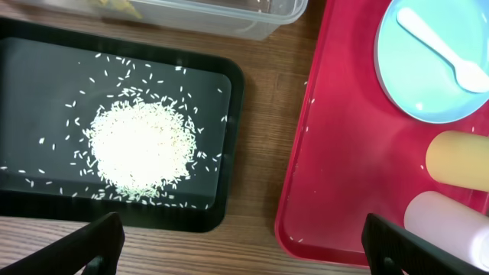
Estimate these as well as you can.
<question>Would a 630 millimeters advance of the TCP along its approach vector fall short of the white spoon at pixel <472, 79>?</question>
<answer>Nope</answer>
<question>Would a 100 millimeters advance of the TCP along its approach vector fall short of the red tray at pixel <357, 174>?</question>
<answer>Yep</answer>
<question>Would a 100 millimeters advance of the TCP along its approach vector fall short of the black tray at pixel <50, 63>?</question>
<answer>Yep</answer>
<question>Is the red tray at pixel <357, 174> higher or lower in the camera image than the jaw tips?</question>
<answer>Higher</answer>
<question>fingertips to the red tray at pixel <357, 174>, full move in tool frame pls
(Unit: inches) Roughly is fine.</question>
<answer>6 right, 5 down, 8 forward</answer>
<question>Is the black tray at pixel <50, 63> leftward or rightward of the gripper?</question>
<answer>left</answer>
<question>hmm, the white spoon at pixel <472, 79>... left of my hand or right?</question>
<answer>right</answer>
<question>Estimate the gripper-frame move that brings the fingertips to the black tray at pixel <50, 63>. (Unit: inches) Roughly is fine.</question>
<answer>8 left, 1 up, 8 forward</answer>
